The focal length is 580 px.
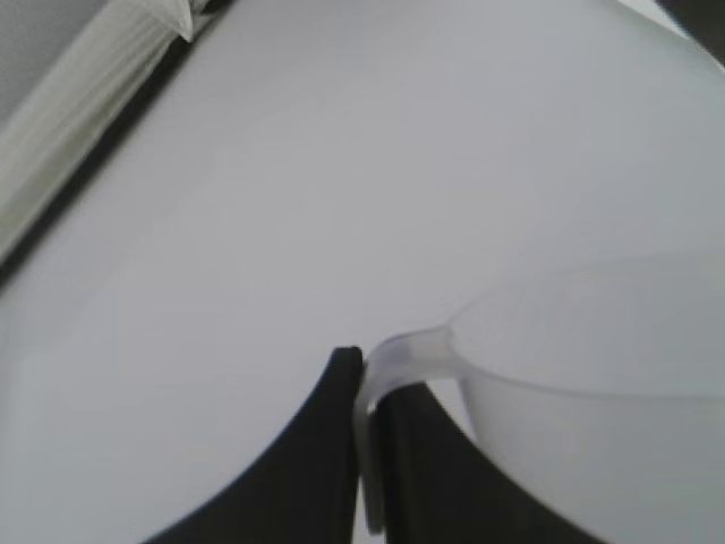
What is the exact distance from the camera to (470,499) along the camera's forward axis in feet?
0.23

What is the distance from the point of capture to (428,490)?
0.07m

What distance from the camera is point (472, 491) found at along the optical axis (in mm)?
72

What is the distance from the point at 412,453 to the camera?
81mm

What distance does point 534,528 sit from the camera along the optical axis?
0.06 m

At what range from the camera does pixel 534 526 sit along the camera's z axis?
0.06 meters

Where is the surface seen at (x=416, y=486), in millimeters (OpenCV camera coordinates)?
(6, 29, 73)

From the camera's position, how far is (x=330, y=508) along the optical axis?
0.221 ft

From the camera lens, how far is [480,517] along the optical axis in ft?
0.21

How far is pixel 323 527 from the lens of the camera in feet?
0.20

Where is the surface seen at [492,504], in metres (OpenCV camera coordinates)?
(0.014, 0.029, 0.069)
